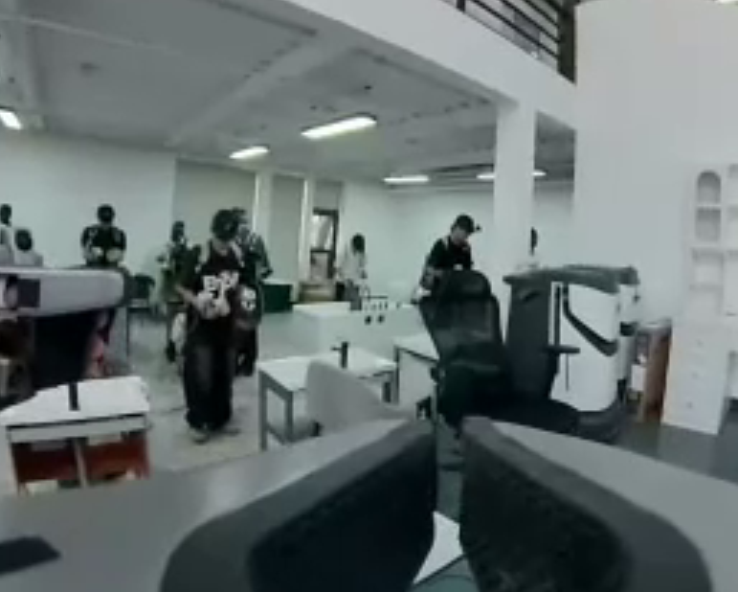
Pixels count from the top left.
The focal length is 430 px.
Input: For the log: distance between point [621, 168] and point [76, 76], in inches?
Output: Around 194.8 inches.
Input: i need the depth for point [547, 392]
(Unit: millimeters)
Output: Roughly 2040 millimeters.
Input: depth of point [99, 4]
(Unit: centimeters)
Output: It's 214.0 centimeters away.
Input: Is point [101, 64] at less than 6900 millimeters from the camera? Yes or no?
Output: Yes
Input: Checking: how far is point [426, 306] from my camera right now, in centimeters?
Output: 210.3 centimeters from the camera.
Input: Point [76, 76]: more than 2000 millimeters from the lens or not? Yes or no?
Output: Yes
